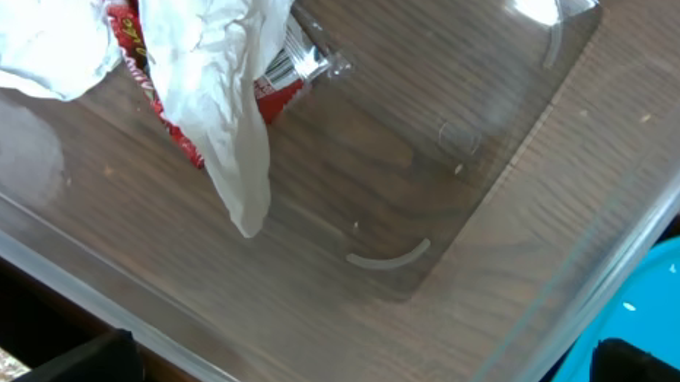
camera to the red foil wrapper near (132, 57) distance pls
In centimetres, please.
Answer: The camera is 17.8 centimetres from the red foil wrapper near (132, 57).
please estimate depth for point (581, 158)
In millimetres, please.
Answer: 203 millimetres.
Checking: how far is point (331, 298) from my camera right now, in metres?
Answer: The camera is 0.227 metres from point (331, 298).
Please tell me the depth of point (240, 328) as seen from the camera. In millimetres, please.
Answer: Depth: 235 millimetres.
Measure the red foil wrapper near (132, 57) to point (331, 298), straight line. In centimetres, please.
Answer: That's roughly 13.3 centimetres.
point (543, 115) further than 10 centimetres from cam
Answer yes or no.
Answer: yes
